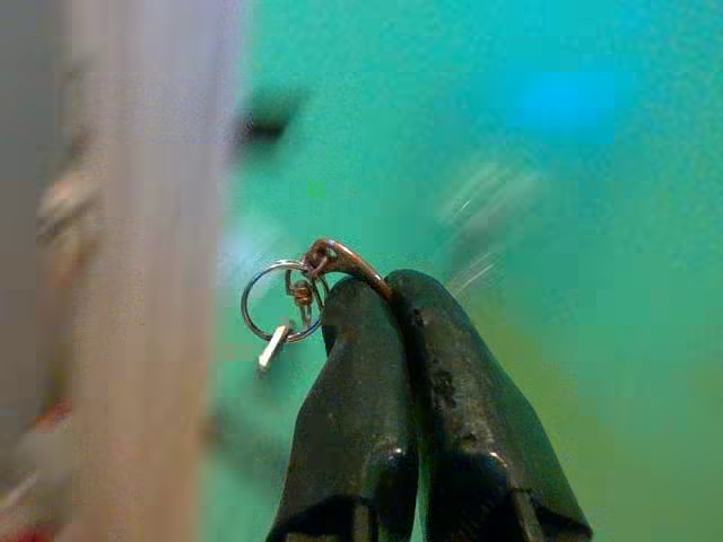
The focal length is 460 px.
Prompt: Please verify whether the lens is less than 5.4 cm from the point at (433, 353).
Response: no

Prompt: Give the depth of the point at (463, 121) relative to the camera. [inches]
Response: 4.9 in

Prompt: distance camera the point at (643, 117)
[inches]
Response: 4.0 in

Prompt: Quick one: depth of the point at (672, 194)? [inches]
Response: 4.0 in

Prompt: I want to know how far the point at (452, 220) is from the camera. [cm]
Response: 12.9 cm

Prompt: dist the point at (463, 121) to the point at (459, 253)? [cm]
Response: 3.7 cm

